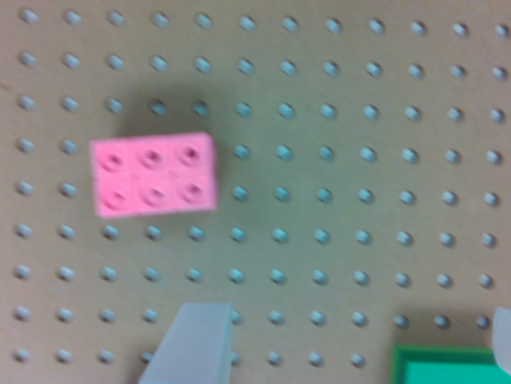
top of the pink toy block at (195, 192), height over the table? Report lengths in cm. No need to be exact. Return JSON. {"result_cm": 4}
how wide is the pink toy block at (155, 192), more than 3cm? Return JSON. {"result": false}
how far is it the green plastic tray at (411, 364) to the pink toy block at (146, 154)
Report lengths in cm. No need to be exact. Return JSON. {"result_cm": 18}
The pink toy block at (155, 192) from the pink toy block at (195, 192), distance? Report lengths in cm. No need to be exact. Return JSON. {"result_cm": 2}
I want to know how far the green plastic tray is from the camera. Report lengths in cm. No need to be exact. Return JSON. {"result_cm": 27}
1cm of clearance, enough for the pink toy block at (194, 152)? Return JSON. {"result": false}
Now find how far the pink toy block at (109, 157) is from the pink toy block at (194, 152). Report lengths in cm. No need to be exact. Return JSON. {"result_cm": 4}
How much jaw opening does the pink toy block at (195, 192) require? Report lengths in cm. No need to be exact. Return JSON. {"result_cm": 2}
